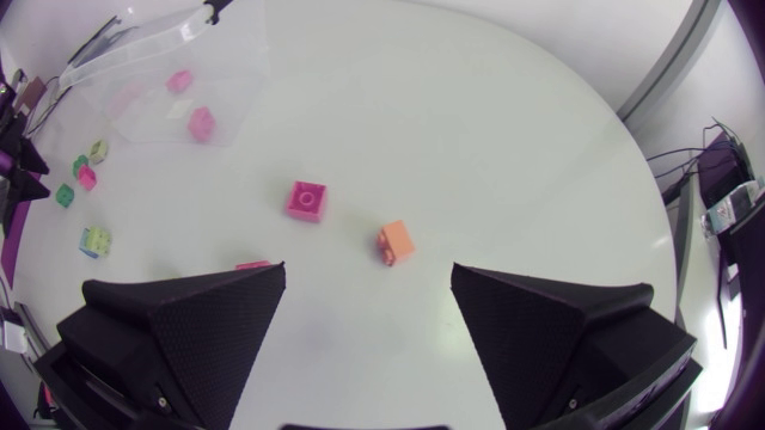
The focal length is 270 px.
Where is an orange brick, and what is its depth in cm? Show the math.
Location: (395, 243)
Edges: (384, 225), (402, 260)
Span in pixels = √((402 − 384)² + (260 − 225)²) = 39 px
Actual span ≈ 3.3 cm
Depth = focal length × actual span / span in pixels = 270 × 3.3 / 39 = 22.8 cm
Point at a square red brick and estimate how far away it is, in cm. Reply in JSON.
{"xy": [307, 198], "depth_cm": 25.5}
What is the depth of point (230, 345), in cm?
6.1
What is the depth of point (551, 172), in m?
0.309
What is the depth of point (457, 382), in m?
0.201
